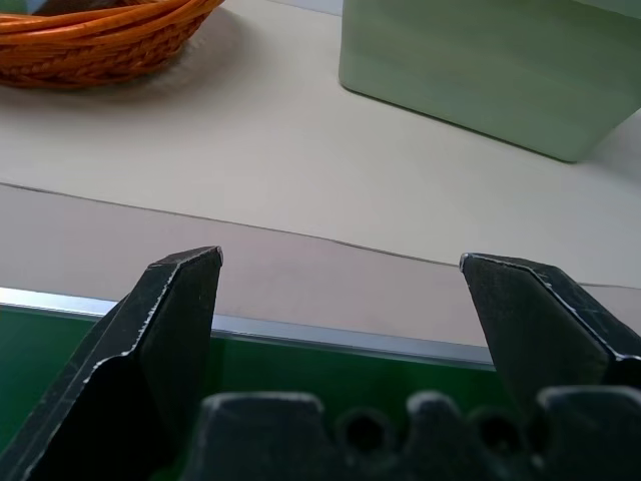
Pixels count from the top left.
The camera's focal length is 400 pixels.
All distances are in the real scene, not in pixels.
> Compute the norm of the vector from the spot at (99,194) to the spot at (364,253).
Approx. 5.4 in.
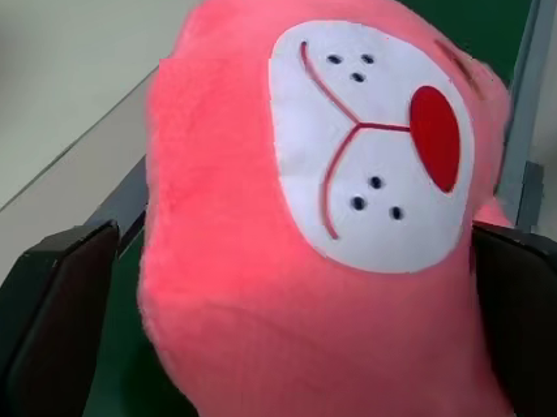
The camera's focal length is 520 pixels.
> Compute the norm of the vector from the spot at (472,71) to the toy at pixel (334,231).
Approx. 2.4 in.
